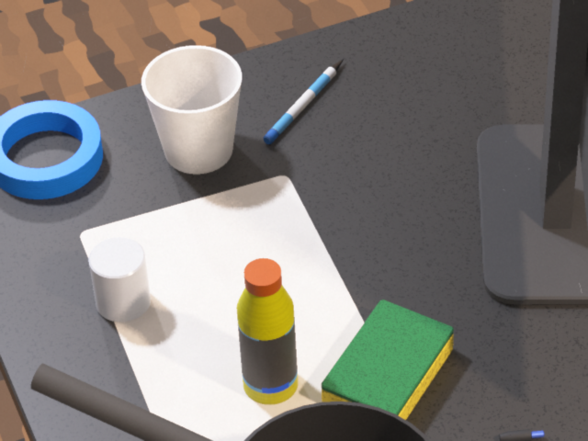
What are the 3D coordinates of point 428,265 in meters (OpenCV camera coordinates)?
(0.119, 0.040, 1.773)

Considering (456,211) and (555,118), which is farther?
(456,211)

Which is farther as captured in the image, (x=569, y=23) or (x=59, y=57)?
(x=59, y=57)

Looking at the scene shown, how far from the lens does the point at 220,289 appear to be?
1.762 m

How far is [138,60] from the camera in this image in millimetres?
3180

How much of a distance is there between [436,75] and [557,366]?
0.378 metres

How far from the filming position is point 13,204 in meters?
1.846

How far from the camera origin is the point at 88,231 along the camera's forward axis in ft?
5.964

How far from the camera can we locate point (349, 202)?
1831mm

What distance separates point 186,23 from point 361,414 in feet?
5.789

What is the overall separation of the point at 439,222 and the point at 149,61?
1.438m

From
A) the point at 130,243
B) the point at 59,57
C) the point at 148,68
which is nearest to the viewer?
the point at 130,243

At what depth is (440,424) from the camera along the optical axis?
5.412 feet

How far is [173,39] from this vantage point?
3211 mm

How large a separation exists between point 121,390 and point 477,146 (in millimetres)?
419

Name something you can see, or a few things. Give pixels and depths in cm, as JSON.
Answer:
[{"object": "bottle", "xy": [266, 334], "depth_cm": 160.6}, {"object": "sponge", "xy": [390, 360], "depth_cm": 166.3}]

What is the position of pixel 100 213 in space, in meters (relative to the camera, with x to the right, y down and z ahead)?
(-0.177, -0.006, 1.834)

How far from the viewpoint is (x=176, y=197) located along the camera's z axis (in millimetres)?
1845
